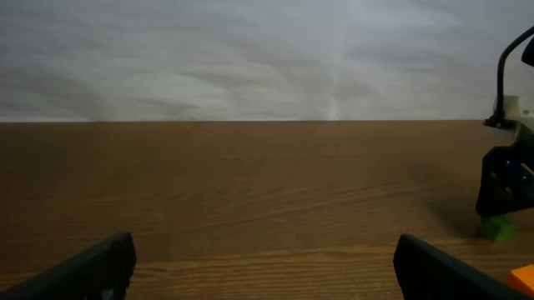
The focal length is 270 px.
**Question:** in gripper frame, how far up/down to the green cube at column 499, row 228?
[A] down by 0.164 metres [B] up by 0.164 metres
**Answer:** A

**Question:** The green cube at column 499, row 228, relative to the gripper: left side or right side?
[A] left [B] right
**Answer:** B

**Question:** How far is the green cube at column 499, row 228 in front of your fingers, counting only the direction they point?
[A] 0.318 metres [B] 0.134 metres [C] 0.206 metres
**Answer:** C

